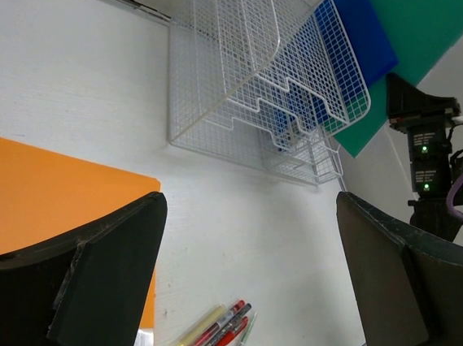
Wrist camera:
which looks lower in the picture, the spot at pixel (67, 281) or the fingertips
the spot at pixel (67, 281)
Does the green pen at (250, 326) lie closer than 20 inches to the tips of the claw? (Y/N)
Y
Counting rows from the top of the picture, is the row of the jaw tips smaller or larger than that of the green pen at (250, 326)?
smaller
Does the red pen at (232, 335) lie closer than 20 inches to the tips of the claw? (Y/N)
Y
